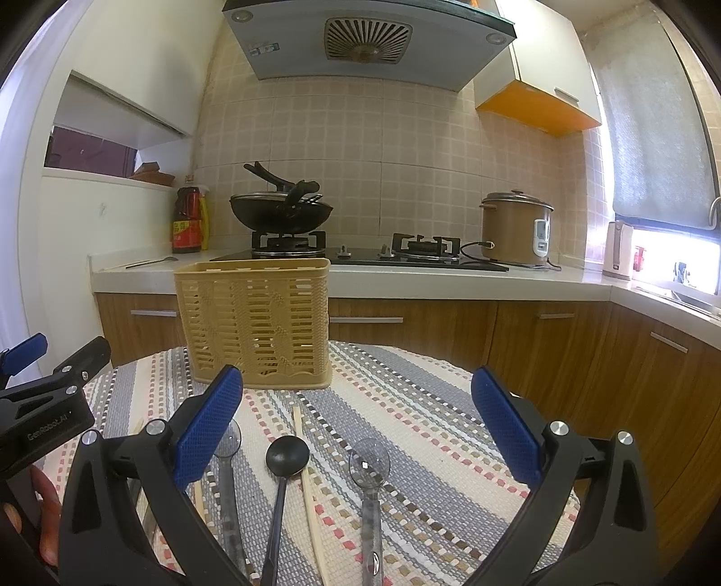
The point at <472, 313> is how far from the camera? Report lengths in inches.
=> approx. 22.1 inches
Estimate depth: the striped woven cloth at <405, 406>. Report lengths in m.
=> approx. 0.285 metres
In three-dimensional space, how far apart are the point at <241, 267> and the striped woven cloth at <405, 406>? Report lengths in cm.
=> approx. 26.2 centimetres
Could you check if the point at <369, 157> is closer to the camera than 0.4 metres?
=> no
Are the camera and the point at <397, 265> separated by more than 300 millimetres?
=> yes
